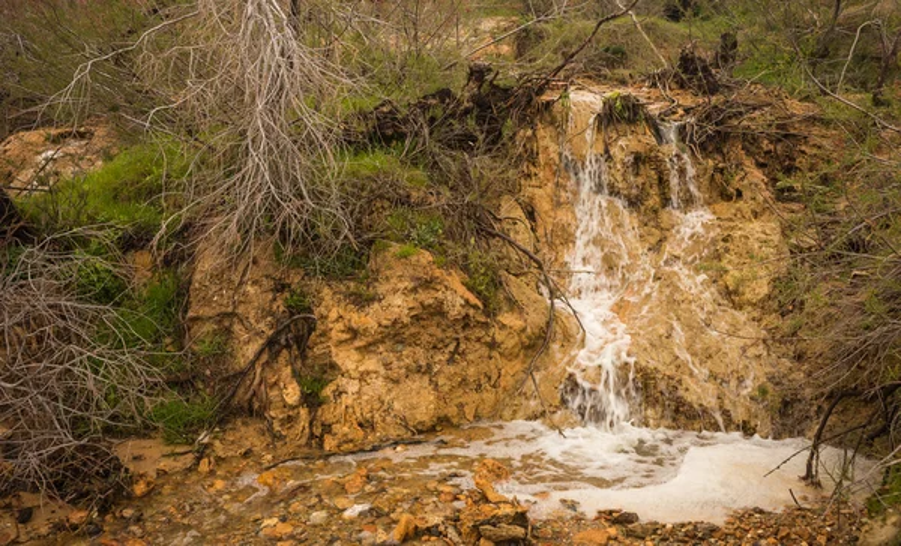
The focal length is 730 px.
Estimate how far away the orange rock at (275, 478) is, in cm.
532.4
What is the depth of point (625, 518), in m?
4.824
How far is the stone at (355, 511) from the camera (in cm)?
485.5
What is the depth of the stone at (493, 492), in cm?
498.0
